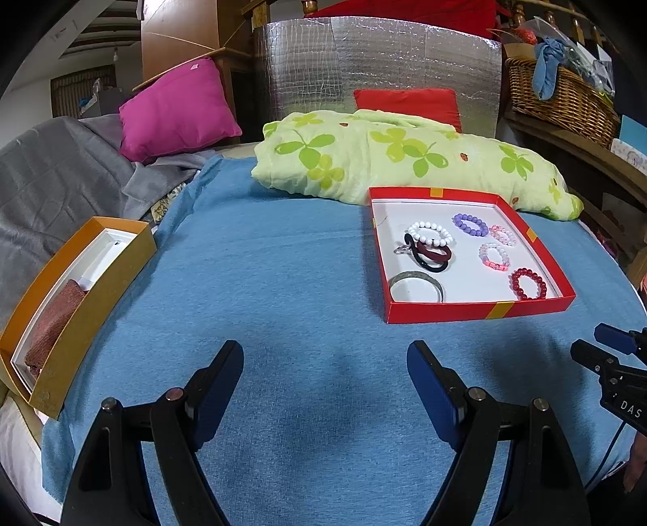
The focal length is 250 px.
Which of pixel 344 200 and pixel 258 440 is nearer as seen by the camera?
pixel 258 440

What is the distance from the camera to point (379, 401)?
0.587ft

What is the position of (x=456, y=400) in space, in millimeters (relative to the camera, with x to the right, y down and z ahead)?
(44, 41, 66)

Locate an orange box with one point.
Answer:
(77, 295)

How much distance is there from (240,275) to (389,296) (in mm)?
185

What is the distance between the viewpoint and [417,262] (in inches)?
11.66

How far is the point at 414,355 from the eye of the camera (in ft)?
0.34

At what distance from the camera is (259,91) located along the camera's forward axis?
80.0 centimetres

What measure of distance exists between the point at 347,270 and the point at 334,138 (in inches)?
10.94

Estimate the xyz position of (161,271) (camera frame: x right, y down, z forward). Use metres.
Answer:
(-0.250, -0.009, 0.326)

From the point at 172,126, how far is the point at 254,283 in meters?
0.60

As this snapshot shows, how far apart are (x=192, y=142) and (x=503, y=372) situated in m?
0.83

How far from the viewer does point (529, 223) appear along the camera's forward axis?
372 millimetres

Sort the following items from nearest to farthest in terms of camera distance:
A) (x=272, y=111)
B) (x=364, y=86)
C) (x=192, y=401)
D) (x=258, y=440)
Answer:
(x=192, y=401)
(x=258, y=440)
(x=364, y=86)
(x=272, y=111)

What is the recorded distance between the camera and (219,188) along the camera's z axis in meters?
0.49

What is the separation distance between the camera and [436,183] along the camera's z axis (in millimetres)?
400

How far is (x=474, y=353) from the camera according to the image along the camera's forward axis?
0.650 feet

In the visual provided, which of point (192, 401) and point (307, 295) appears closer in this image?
point (192, 401)

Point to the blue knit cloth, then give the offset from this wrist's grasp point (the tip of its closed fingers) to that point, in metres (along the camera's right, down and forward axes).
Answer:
(283, 291), offset (-0.045, -0.019, 0.148)
